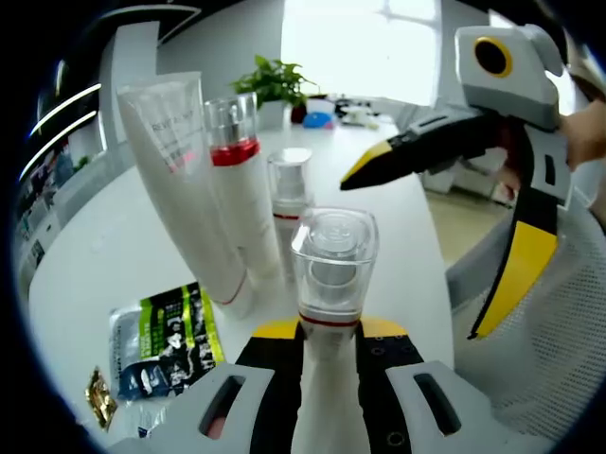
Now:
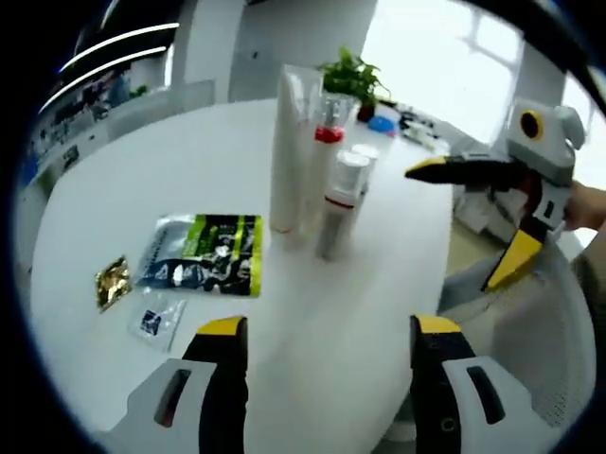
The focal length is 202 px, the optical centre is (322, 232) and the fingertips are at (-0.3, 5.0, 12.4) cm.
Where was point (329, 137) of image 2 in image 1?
[239, 155]
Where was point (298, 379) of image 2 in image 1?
out of view
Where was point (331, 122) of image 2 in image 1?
[235, 133]
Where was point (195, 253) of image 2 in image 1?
[152, 352]
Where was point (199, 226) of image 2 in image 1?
[146, 314]
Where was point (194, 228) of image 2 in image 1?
[143, 318]
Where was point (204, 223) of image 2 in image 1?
[151, 309]
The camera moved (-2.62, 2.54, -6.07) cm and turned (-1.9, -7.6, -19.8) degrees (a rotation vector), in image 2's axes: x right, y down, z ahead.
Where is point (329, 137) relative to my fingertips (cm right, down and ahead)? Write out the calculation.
Match in image 1: (239, 155)
Lens distortion: too large to triangulate
Estimated depth: about 18.1 cm
Right of the camera: about 0.8 cm
Down from the camera: about -9.3 cm
From the fingertips = (right, down, depth) - fingertips = (0.8, -9.3, 18.1) - (-0.3, 5.0, 12.4) = (1.1, -14.3, 5.7) cm
Would the fingertips close on that exact spot? no
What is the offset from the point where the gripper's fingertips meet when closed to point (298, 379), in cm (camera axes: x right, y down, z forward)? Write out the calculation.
Match in image 1: out of view, so can't triangulate
Estimated depth: about 13.3 cm
Right of the camera: about -1.9 cm
Down from the camera: about 12.2 cm
From the fingertips = (right, down, depth) - fingertips = (-1.9, 12.2, 13.3) - (-0.3, 5.0, 12.4) = (-1.6, 7.2, 0.9) cm
Would the fingertips close on that exact spot? no
